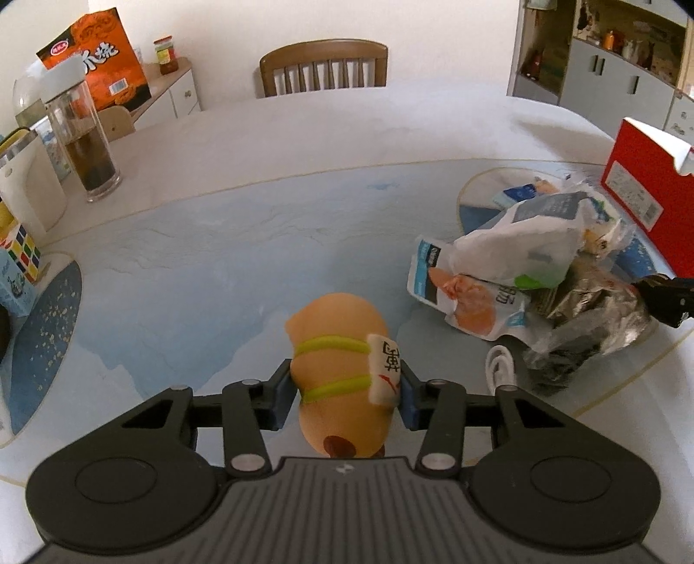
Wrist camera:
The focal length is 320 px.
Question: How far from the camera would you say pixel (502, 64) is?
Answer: Approximately 40.1in.

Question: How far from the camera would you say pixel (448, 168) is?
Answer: Approximately 13.0in.

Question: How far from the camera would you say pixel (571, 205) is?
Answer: Approximately 6.2in.

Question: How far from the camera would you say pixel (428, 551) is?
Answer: Approximately 1.4in.

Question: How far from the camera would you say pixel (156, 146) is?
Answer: Approximately 16.2in.

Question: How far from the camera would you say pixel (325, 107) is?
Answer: Approximately 17.8in.

